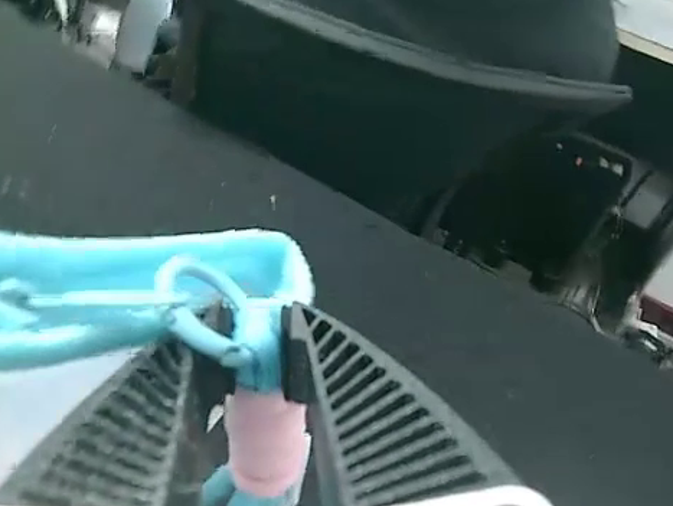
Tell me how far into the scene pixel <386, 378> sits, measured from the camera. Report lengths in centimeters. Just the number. 10.7
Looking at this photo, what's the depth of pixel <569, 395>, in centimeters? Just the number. 40.4
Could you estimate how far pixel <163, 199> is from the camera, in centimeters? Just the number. 45.7
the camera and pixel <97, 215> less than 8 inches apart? no
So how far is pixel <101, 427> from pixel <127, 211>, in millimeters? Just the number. 367
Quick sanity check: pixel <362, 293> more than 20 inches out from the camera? no
